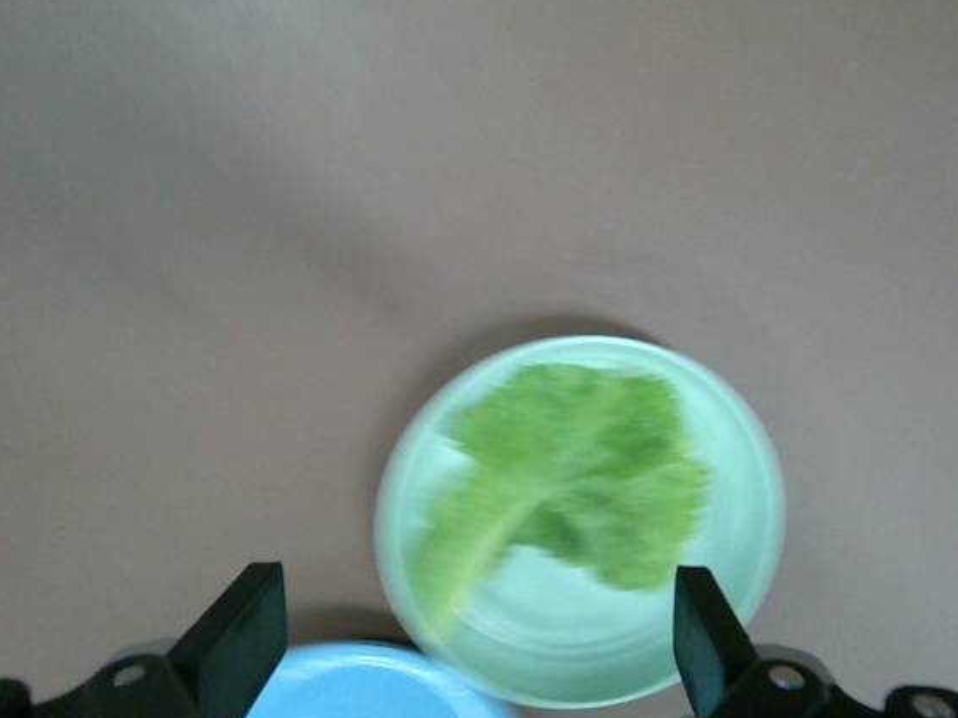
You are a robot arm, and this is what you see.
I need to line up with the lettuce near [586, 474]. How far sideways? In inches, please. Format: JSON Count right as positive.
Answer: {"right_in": 1.7}
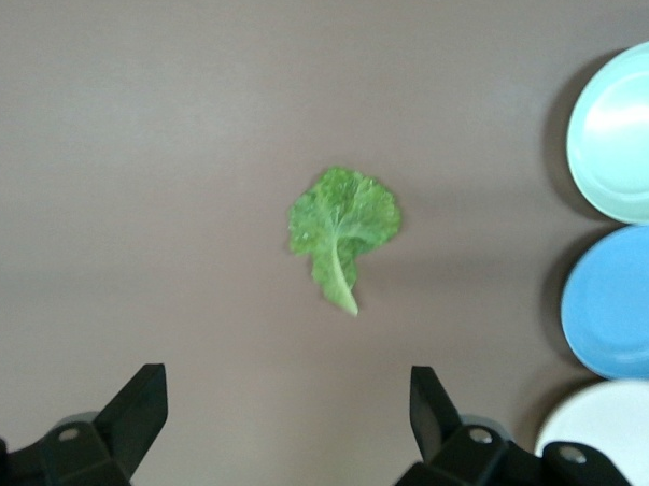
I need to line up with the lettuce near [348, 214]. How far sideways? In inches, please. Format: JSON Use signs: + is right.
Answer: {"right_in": 1.9}
